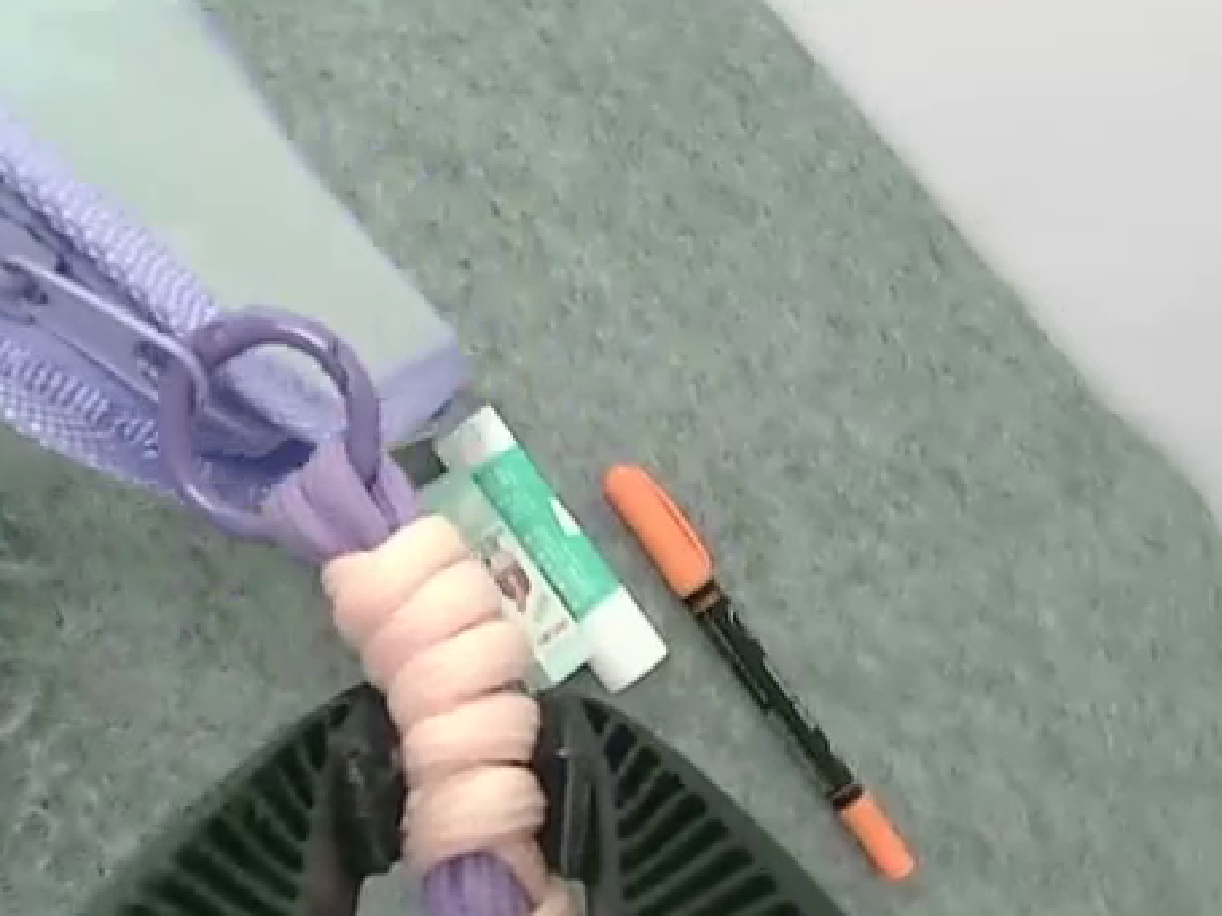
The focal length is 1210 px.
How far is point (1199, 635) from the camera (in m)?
0.460
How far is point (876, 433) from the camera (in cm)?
41.6
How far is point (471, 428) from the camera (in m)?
0.318
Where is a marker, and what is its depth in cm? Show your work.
Pixel: (637, 498)
Opposite edges: (617, 467), (907, 874)
Apparent size = sqrt((907 - 617)^2 + (874 - 467)^2) = 500 px
Physical size: about 14.3 cm
Depth = focal length * physical size / apparent size = 1210 * 14.3 / 500 = 34.6 cm
